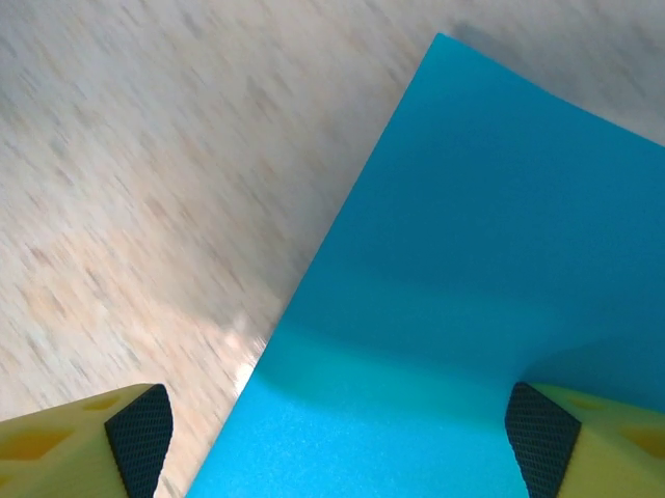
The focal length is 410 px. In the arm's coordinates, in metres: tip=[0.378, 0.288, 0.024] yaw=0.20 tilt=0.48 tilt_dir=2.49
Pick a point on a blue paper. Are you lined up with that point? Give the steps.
Blue paper: pixel (490, 258)
Where the gripper would land: (357, 380)
Gap right in the image ≈ 0.031 m
Gap up in the image ≈ 0.032 m
Image right, in the arm's axes = (cos(yaw), sin(yaw)) = (cos(0.20), sin(0.20)) = (0.980, 0.199)
Image up, in the arm's axes = (-sin(yaw), cos(yaw)) = (-0.199, 0.980)
Move = gap right × image right + gap up × image up = 0.031 × (0.980, 0.199) + 0.032 × (-0.199, 0.980) = (0.024, 0.038) m
New position = tip + move = (0.378, 0.288) + (0.024, 0.038) = (0.402, 0.326) m
Length of the move = √(0.024² + 0.038²) = 0.045 m
Lined up (within 0.02 m)? 0.045 ≥ 0.02, so no
